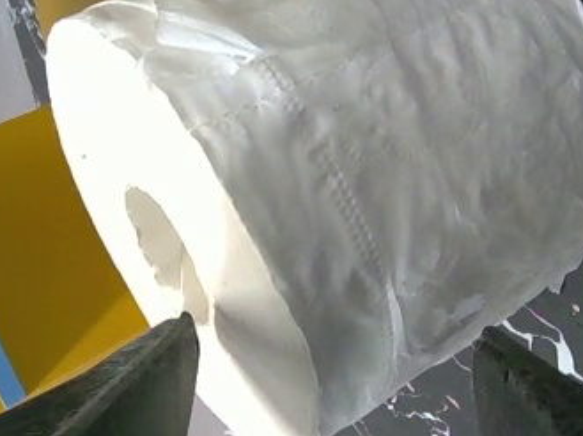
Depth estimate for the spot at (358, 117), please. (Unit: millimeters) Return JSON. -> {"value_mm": 127}
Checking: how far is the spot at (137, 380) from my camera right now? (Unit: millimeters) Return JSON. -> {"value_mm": 109}
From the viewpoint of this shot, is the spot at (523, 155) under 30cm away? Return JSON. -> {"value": true}
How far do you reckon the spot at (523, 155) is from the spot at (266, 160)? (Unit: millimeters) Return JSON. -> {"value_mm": 58}
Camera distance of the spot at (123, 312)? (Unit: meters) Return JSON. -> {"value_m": 0.421}
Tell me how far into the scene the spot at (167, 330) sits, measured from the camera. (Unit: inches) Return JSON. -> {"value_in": 5.3}
